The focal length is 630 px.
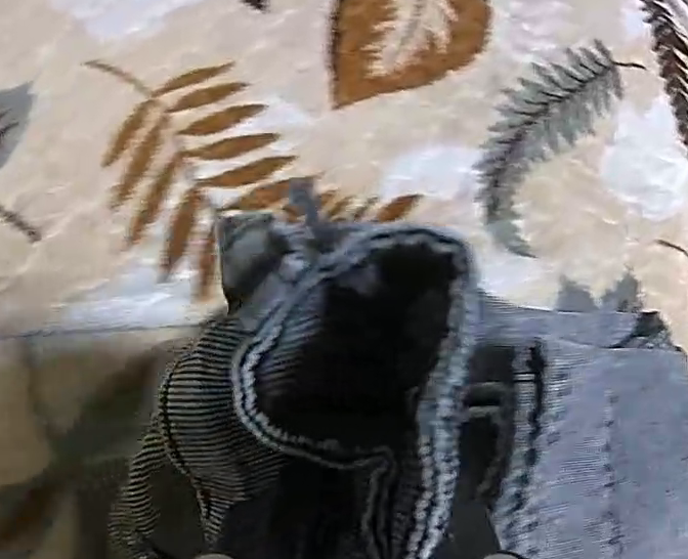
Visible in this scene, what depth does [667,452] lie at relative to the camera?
0.853 feet

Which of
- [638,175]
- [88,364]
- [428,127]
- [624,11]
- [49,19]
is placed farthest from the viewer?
[624,11]

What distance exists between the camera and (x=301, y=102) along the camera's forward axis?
342 millimetres

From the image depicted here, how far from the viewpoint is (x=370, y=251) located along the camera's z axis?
11.0 cm

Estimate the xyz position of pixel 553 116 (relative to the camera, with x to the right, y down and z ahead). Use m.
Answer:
(0.144, -0.113, 0.407)

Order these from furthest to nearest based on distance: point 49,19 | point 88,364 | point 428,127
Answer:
1. point 428,127
2. point 49,19
3. point 88,364

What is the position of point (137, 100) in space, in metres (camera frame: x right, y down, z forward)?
(-0.107, -0.093, 0.306)

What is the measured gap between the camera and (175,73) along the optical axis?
1.050 ft

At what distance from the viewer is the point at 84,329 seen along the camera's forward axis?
0.26 m

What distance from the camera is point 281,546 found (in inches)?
3.38

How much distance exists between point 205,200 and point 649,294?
0.28 meters

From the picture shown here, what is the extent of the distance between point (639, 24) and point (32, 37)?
49.0 cm

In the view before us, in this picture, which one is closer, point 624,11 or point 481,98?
point 481,98

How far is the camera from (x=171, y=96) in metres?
0.31

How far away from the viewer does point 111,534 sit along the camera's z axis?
0.23 metres

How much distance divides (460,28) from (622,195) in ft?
0.53

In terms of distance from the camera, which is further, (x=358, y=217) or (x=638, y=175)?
(x=638, y=175)

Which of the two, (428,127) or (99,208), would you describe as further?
(428,127)

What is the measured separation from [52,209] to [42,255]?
24 millimetres

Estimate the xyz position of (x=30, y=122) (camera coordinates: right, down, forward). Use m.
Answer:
(-0.157, -0.079, 0.280)

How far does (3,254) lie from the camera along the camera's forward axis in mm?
254

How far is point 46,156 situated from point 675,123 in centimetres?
46.1
